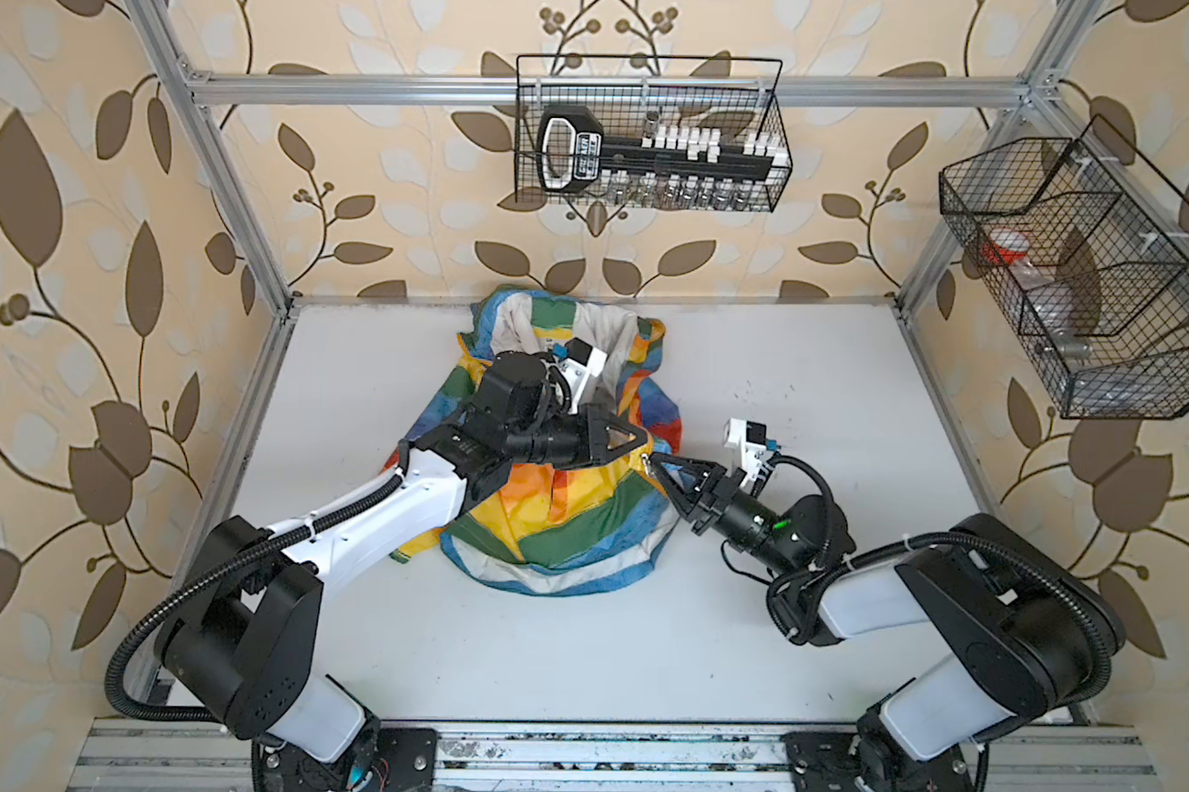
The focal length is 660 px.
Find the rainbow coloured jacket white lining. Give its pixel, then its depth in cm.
(604, 526), 92.4 cm
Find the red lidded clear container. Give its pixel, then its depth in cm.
(1009, 246), 81.9 cm
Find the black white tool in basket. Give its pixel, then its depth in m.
(573, 149), 0.844 m
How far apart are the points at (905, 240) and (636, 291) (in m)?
0.477
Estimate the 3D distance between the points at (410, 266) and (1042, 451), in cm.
103.6
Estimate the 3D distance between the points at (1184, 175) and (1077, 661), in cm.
58.0
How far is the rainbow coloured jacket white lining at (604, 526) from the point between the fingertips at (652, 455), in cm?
18.3
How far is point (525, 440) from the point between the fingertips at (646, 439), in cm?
16.7
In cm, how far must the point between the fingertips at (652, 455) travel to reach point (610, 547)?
18.5
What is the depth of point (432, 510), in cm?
57.7
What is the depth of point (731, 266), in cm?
119.5
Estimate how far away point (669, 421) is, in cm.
104.8
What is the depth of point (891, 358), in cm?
115.4
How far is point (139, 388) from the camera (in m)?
0.866
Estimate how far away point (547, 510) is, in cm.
93.9
